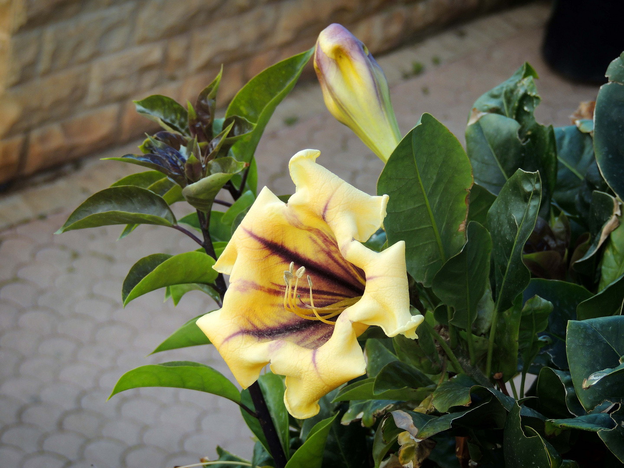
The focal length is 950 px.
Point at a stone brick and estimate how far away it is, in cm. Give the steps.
Position in the image: (71, 138)
Opposite edges: (26, 159), (117, 117)
Size in pixels = sqrt((117 - 26)**2 + (159 - 117)**2) = 100 px
Actual size ~ 27.6 cm
Depth = focal length * actual size / size in pixels = 950 * 27.6 / 100 = 262.2 cm
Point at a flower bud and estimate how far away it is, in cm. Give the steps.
Position in the image: (356, 89)
Opposite edges: (325, 28), (388, 157)
Size in pixels = sqrt((388 - 325)**2 + (157 - 28)**2) = 144 px
Actual size ~ 10.9 cm
Depth = focal length * actual size / size in pixels = 950 * 10.9 / 144 = 71.9 cm
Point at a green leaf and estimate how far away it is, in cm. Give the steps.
Position in the image: (427, 197)
Opposite edges: (425, 286), (428, 113)
Size in pixels = sqrt((428 - 425)**2 + (286 - 113)**2) = 173 px
Actual size ~ 11.9 cm
Depth = focal length * actual size / size in pixels = 950 * 11.9 / 173 = 65.3 cm
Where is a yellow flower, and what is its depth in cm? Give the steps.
Position in the image: (307, 286)
Opposite edges: (290, 414), (337, 178)
Size in pixels = sqrt((337 - 290)**2 + (414 - 178)**2) = 241 px
Actual size ~ 16.2 cm
Depth = focal length * actual size / size in pixels = 950 * 16.2 / 241 = 63.9 cm
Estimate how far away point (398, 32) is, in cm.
323.9
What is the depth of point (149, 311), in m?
2.231
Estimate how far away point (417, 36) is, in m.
3.341
